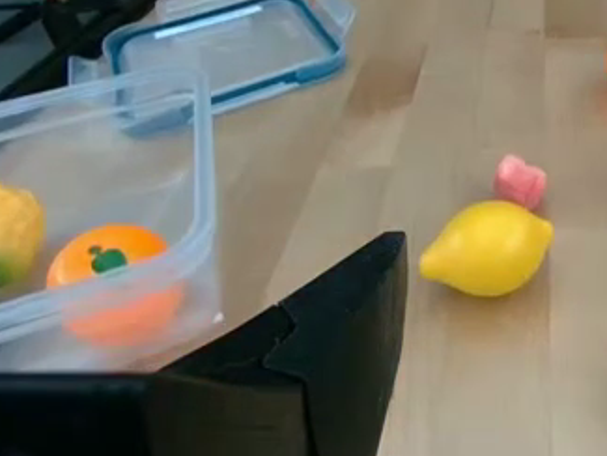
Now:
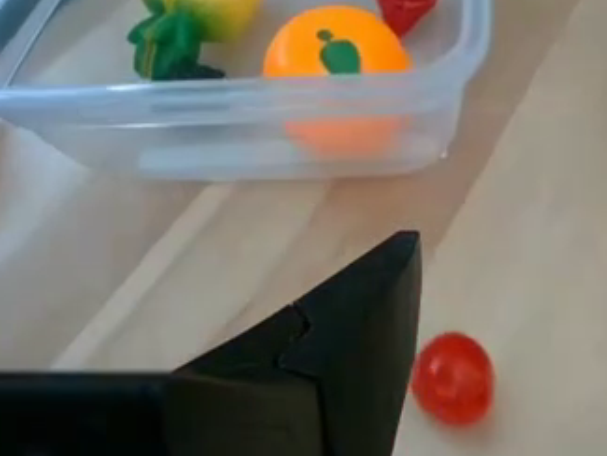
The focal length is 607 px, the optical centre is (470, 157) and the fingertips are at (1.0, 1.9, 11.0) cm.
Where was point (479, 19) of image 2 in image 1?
[205, 205]
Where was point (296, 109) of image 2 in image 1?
[74, 306]
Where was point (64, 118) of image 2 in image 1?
out of view
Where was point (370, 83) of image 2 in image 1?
[133, 270]
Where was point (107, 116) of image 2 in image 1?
out of view
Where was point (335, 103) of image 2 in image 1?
[106, 293]
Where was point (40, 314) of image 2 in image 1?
out of view
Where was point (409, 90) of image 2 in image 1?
[167, 266]
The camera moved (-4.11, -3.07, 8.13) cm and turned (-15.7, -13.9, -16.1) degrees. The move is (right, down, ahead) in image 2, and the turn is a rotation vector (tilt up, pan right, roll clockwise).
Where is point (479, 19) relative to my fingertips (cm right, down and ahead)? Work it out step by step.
Same point in image 1: (205, 205)
Lens distortion: small
Without the rotation = (205, 205) rotated by (15.7, 13.9, 16.1) degrees = (380, -12)
Disparity in x = 380 - 479 = -99 px
Pixels from centre = 380 - 470 = -90 px
Depth = (focal length · move right - pixels from centre · move ahead) / disparity = (607 · (-4.11) - (-90) · 8.13) / (-99) = (-2494.77 - (-731.7)) / (-99) = -1763.07 / (-99) = 17.8 cm
Right of the camera = (x - centre x) · depth / focal length = (479 - 470) · 17.8 / 607 = 0.3 cm
Down from the camera = (y - centre y) · depth / focal length = (19 - 157) · 17.8 / 607 = -4.0 cm
Offset = (right, down, depth) - fingertips = (0.3, -4.0, 17.8) - (1.0, 1.9, 11.0) = (-0.7, -5.9, 6.8) cm
Between the fingers? no
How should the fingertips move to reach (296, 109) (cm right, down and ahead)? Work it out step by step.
Same point in image 1: (74, 306)
Lens distortion: small
Without the rotation = (74, 306) rotated by (15.7, 13.9, 16.1) degrees = (259, 49)
Disparity in y = 49 - 109 = -60 px
Pixels from centre = 49 - 157 = -108 px
Depth = (focal length · move down - pixels from centre · move ahead) / disparity = (607 · (-3.07) - (-108) · 8.13) / (-60) = (-1863.49 - (-878.04)) / (-60) = -985.45 / (-60) = 16.4 cm
Right of the camera = (x - centre x) · depth / focal length = (296 - 470) · 16.4 / 607 = -4.7 cm
Down from the camera = (y - centre y) · depth / focal length = (109 - 157) · 16.4 / 607 = -1.3 cm
Offset = (right, down, depth) - fingertips = (-4.7, -1.3, 16.4) - (1.0, 1.9, 11.0) = (-5.7, -3.2, 5.4) cm
Between the fingers? no
